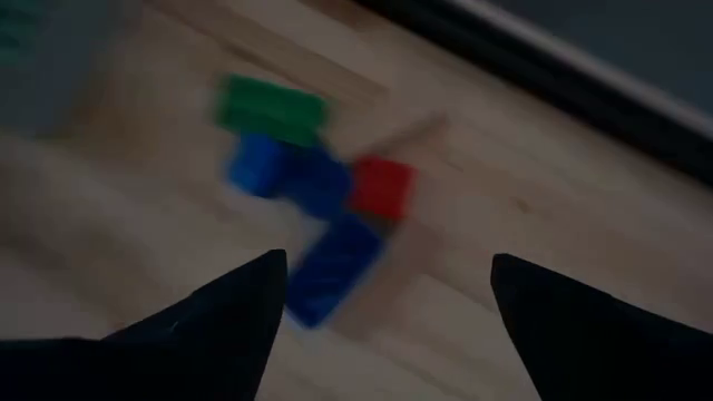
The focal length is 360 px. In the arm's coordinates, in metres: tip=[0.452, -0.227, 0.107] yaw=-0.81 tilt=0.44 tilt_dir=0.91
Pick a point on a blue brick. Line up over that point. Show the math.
Blue brick: at (330, 271)
Going straight down, the gripper lands at: (390, 246)
Error right in the image ≈ -0.034 m
Error up in the image ≈ -0.014 m
Image right, in the arm's axes = (cos(yaw), sin(yaw)) = (cos(-0.81), sin(-0.81)) = (0.689, -0.724)
Image up, in the arm's axes = (-sin(yaw), cos(yaw)) = (0.724, 0.689)
Move = error right × image right + error up × image up = -0.034 × (0.689, -0.724) + (-0.014) × (0.724, 0.689) = (-0.034, 0.015) m
Goal = tip + move = (0.452, -0.227) + (-0.034, 0.015) = (0.418, -0.212) m
Distance to move = √((-0.034)² + 0.015²) = 0.037 m
Lined up before moving (within 0.02 m)? 0.037 ≥ 0.02, so no
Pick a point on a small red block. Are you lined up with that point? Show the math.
Small red block: at (382, 176)
Going straight down, the gripper lands at: (390, 246)
Error right in the image ≈ -0.005 m
Error up in the image ≈ 0.040 m
Image right, in the arm's axes = (cos(yaw), sin(yaw)) = (cos(-0.81), sin(-0.81)) = (0.689, -0.724)
Image up, in the arm's axes = (-sin(yaw), cos(yaw)) = (0.724, 0.689)
Move = error right × image right + error up × image up = -0.005 × (0.689, -0.724) + 0.040 × (0.724, 0.689) = (0.026, 0.031) m
Goal = tip + move = (0.452, -0.227) + (0.026, 0.031) = (0.478, -0.196) m
Distance to move = √(0.026² + 0.031²) = 0.040 m
Lined up (within 0.02 m)? 0.040 ≥ 0.02, so no
